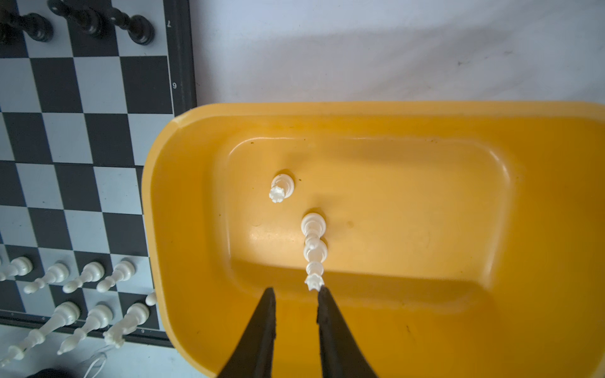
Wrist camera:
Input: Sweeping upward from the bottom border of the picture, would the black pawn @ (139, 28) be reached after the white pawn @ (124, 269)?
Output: yes
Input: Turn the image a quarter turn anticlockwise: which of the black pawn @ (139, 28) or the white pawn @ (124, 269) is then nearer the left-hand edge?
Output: the black pawn
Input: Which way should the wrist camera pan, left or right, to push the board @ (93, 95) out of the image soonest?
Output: right
